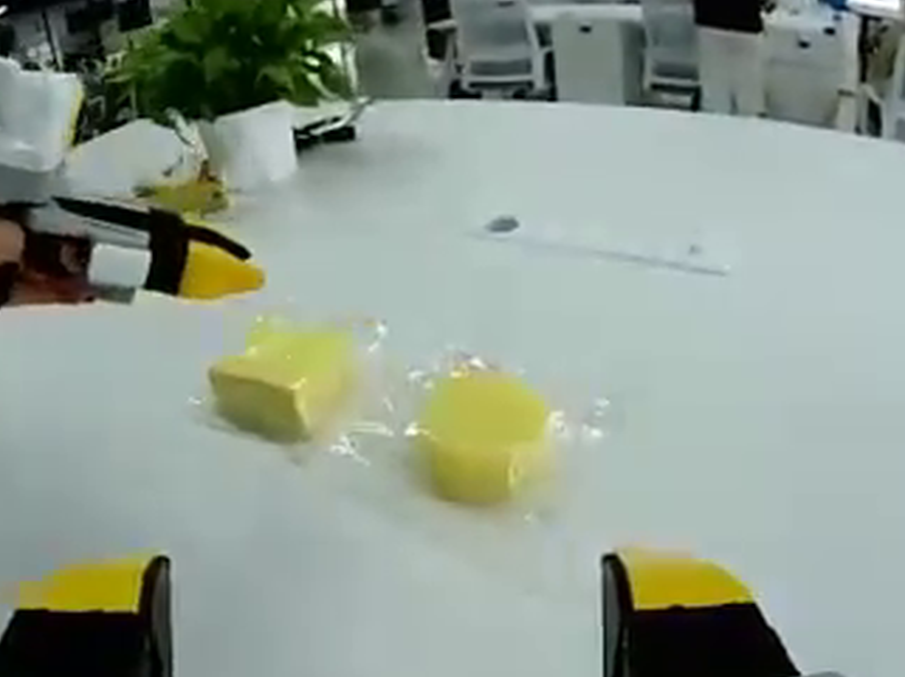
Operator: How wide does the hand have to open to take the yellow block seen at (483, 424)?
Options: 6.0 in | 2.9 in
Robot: 2.9 in
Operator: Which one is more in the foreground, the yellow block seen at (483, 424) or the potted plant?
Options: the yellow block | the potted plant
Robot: the yellow block
